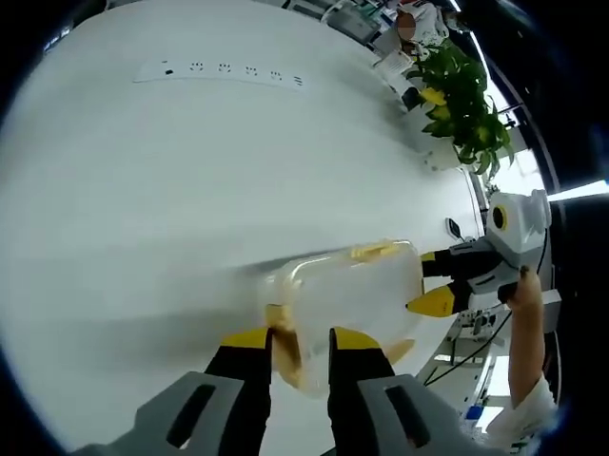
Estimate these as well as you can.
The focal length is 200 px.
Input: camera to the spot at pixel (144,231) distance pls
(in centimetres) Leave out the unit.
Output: 13.4
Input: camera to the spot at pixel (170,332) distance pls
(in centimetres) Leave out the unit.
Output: 12.9
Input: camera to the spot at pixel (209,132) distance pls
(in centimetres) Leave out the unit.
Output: 17.9
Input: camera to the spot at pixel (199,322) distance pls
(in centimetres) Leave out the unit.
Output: 14.5
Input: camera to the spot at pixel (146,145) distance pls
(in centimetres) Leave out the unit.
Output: 14.0
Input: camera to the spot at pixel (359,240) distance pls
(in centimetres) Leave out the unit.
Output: 25.9
